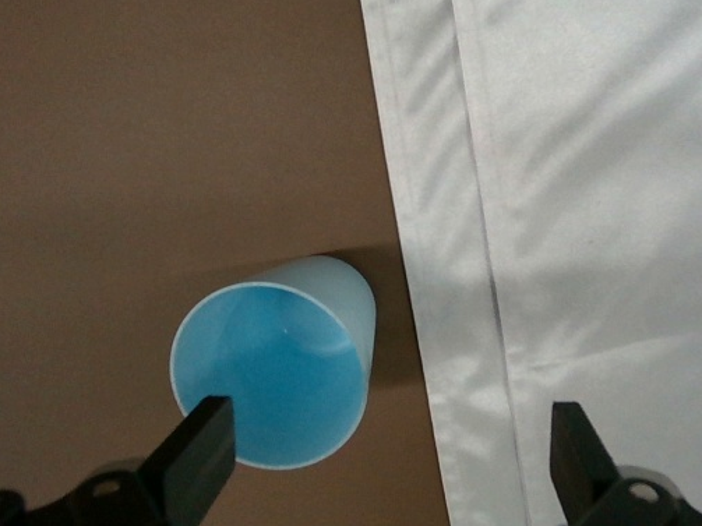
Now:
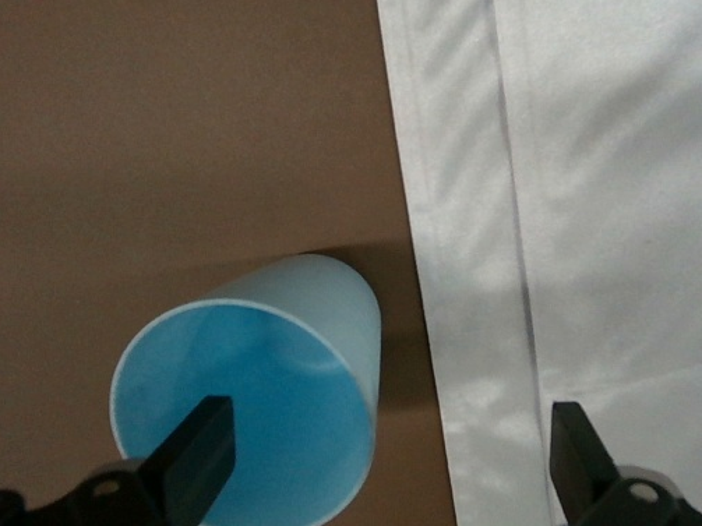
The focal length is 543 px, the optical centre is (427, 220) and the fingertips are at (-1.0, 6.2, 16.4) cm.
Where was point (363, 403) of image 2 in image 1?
[361, 373]
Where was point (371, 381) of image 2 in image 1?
[366, 358]
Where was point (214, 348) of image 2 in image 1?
[243, 326]
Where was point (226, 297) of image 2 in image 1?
[258, 279]
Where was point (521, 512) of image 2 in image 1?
[495, 473]
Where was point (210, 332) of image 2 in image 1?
[240, 312]
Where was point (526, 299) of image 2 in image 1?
[493, 290]
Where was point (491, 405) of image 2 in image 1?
[468, 379]
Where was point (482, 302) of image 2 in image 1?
[457, 293]
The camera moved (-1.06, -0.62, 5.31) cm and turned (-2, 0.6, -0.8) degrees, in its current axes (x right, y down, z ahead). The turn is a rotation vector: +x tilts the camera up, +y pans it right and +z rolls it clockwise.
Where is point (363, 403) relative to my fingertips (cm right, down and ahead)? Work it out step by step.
Same point in image 1: (361, 373)
Lens distortion: small
Corrected for the turn = (361, 373) rotated by (2, -0.6, 0.8) degrees = (354, 352)
Parallax in y = 352 - 403 = -51 px
Pixels from centre = 352 - 220 = 132 px
Depth = (focal length * move down - pixels from centre * move ahead) / parallax = (543 * (-0.62) - 132 * 5.31) / (-51) = (-336.66 - 700.92) / (-51) = -1037.58 / (-51) = 20.3 cm
Right of the camera = (x - centre x) * depth / focal length = (363 - 427) * 20.3 / 543 = -2.4 cm
Down from the camera = (y - centre y) * depth / focal length = (403 - 220) * 20.3 / 543 = 6.8 cm
From the fingertips = (right, down, depth) - fingertips = (-2.4, 6.8, 20.3) - (-1.0, 6.2, 16.4) = (-1.4, 0.6, 3.9) cm
If I closed now, would that point be between the fingertips? no
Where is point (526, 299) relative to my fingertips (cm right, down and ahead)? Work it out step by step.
Same point in image 1: (493, 290)
Lens distortion: small
Corrected for the turn = (493, 290) rotated by (2, -0.6, 0.8) degrees = (486, 272)
Parallax in x = 486 - 526 = -40 px
Pixels from centre = 486 - 427 = 59 px
Depth = (focal length * move right - pixels from centre * move ahead) / parallax = (543 * (-1.06) - 59 * 5.31) / (-40) = (-575.58 - 313.29) / (-40) = -888.87 / (-40) = 22.2 cm
Right of the camera = (x - centre x) * depth / focal length = (526 - 427) * 22.2 / 543 = 4.0 cm
Down from the camera = (y - centre y) * depth / focal length = (299 - 220) * 22.2 / 543 = 3.2 cm
From the fingertips = (right, down, depth) - fingertips = (4.0, 3.2, 22.2) - (-1.0, 6.2, 16.4) = (5.0, -3.0, 5.8) cm
If I closed now, would that point be between the fingertips? no
